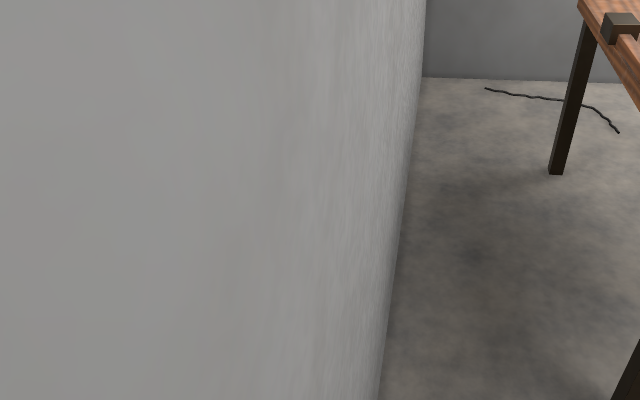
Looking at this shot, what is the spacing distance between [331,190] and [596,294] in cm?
167.3

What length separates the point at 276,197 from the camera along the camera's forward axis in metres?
0.338

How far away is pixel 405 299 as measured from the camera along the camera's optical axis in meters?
1.877

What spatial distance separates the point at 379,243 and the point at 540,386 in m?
0.808

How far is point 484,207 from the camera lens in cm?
228.2

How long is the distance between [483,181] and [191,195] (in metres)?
2.375

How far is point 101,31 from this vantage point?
5.89 inches

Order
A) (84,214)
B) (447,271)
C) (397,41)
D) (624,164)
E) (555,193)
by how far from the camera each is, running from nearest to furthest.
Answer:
(84,214) < (397,41) < (447,271) < (555,193) < (624,164)

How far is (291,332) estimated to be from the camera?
1.343 feet

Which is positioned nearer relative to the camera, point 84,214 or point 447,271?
point 84,214

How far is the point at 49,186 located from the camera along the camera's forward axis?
134 millimetres

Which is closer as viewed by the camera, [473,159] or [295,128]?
[295,128]

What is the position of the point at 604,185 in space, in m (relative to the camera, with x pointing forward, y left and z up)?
(2.363, -1.299, 0.066)

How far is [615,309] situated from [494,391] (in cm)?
57.8

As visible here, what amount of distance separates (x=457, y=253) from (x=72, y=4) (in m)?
2.031

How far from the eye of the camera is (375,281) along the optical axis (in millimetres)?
1152

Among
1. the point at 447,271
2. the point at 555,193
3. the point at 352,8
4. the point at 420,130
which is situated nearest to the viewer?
the point at 352,8

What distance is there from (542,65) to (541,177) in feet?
3.702

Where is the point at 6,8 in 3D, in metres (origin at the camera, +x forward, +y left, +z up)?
(0.116, 0.070, 0.043)

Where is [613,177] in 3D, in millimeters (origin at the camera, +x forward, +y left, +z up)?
(2409, -1366, 105)

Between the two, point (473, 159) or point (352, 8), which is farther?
point (473, 159)

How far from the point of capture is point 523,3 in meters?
3.041

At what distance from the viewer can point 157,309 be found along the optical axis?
195 mm
